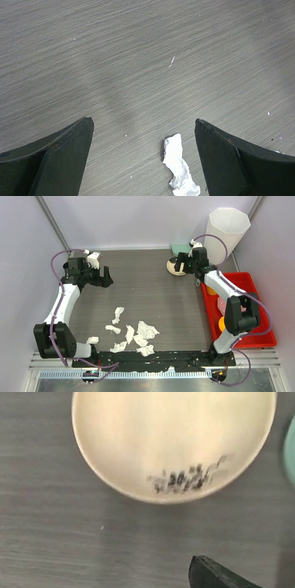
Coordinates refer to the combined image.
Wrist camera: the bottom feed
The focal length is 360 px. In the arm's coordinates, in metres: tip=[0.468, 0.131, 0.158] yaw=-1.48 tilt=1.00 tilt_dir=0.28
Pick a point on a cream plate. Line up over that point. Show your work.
Cream plate: pixel (171, 408)
Where the gripper would land: (146, 557)
Offset right in the image ≈ 0.022 m
Offset up in the image ≈ 0.118 m
Image right, in the arm's axes = (cos(yaw), sin(yaw)) = (cos(-1.48), sin(-1.48)) = (0.091, -0.996)
Image up, in the arm's axes = (-sin(yaw), cos(yaw)) = (0.996, 0.091)
Move = offset right × image right + offset up × image up = 0.022 × (0.091, -0.996) + 0.118 × (0.996, 0.091) = (0.120, -0.011) m
Goal = tip + move = (0.468, 0.131) + (0.120, -0.011) = (0.588, 0.120) m
Length of the move = √(0.120² + (-0.011)²) = 0.121 m
Already lined up (within 0.02 m)? 0.121 ≥ 0.02, so no
